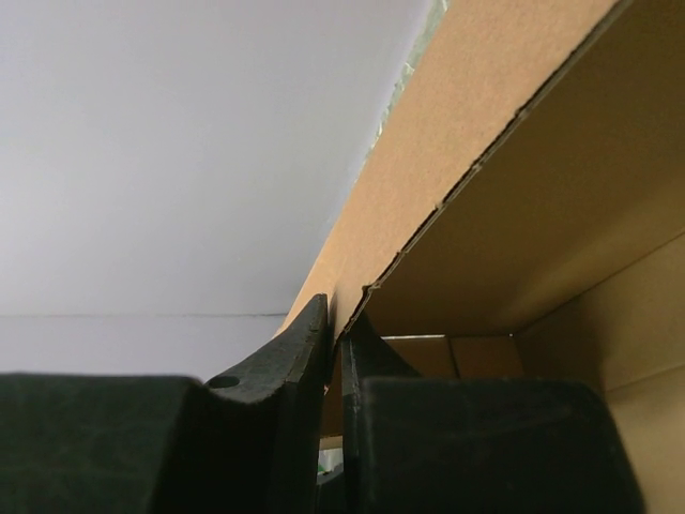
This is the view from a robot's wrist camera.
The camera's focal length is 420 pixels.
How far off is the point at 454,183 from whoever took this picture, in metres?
roughly 0.085 m
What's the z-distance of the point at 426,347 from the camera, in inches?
roughly 10.1 in
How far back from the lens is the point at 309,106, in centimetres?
roughly 56.3 cm
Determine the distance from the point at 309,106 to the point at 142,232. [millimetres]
roughly 340 mm
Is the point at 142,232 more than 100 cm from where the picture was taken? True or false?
false
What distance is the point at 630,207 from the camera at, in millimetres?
roughly 178 mm
